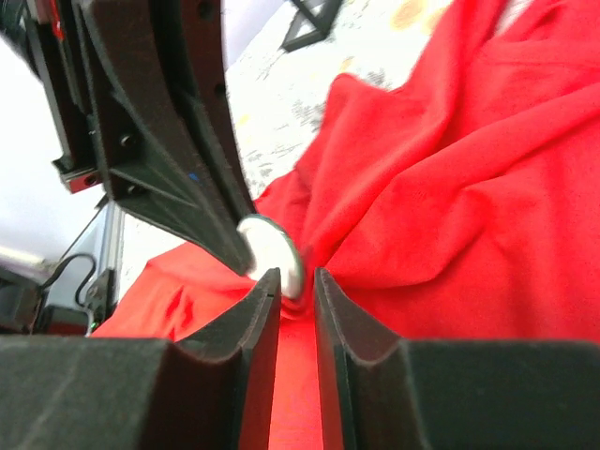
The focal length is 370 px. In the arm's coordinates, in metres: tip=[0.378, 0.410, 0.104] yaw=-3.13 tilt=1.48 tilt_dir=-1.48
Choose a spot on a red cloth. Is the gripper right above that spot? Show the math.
Red cloth: pixel (442, 192)
Going straight down, the gripper lands at: (296, 276)
Offset right in the picture ~ 0.050 m
Offset up in the picture ~ 0.052 m
Picture right, in the arm's axes = (cos(yaw), sin(yaw)) = (cos(-3.13), sin(-3.13)) = (-1.000, -0.012)
Picture up, in the arm's axes = (-sin(yaw), cos(yaw)) = (0.012, -1.000)
Move = offset right * picture right + offset up * picture up = 0.050 * (-1.000, -0.012) + 0.052 * (0.012, -1.000) = (-0.049, -0.053) m
Goal = tip + move = (0.378, 0.410) + (-0.049, -0.053) = (0.329, 0.357) m
Distance to move = sqrt((-0.049)**2 + (-0.053)**2) = 0.072 m
Lined up (within 0.02 m)? 0.072 >= 0.02, so no
